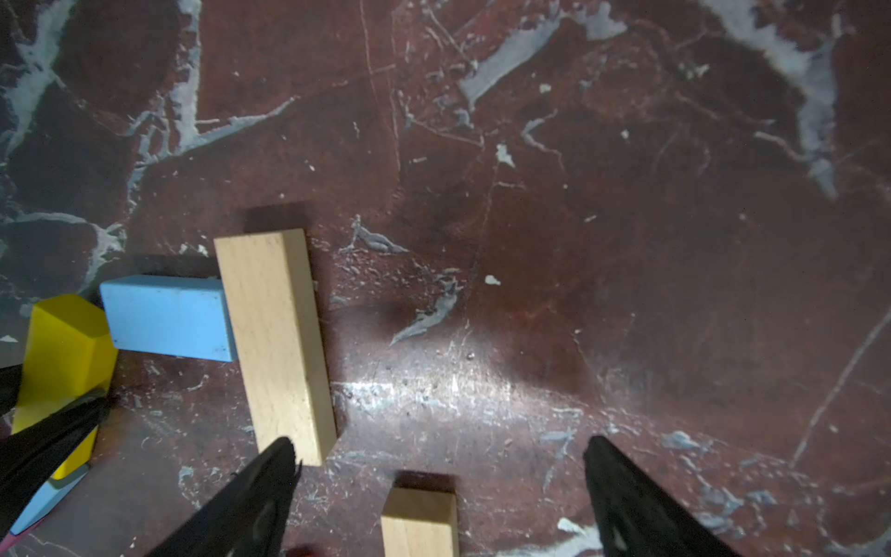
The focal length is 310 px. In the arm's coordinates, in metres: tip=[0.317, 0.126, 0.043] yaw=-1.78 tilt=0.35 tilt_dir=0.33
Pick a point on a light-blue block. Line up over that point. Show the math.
Light-blue block: at (168, 314)
Where the gripper would land: (455, 394)
Error right in the picture ≈ -0.115 m
Error up in the picture ≈ 0.029 m
Picture right, in the arm's axes = (cos(yaw), sin(yaw)) = (cos(-1.78), sin(-1.78)) = (-0.208, -0.978)
Picture up, in the arm's axes = (-sin(yaw), cos(yaw)) = (0.978, -0.208)
Move = error right × picture right + error up × picture up = -0.115 × (-0.208, -0.978) + 0.029 × (0.978, -0.208) = (0.052, 0.106) m
Target = tip + move = (0.317, 0.126) + (0.052, 0.106) = (0.369, 0.232) m
Length of the move = √(0.052² + 0.106²) = 0.118 m
Already lined up (within 0.02 m)? 0.118 ≥ 0.02, so no
